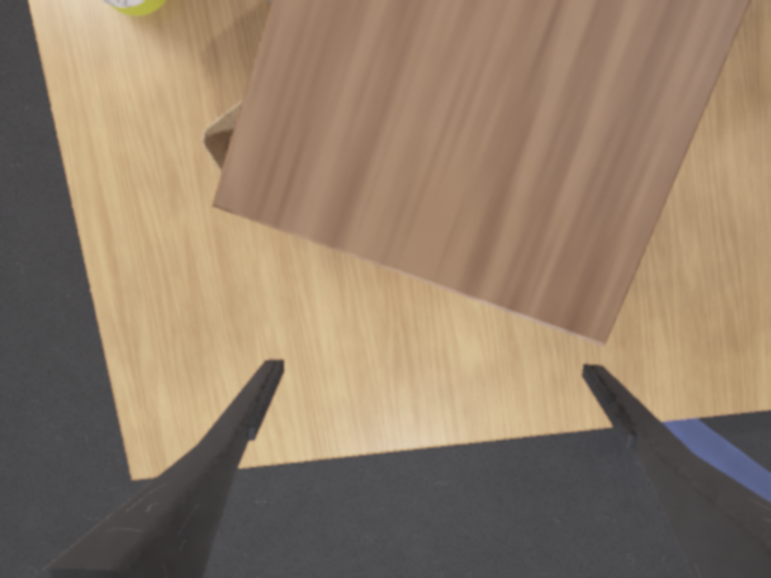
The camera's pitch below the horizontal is 81°.
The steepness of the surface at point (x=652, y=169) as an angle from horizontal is 0°.
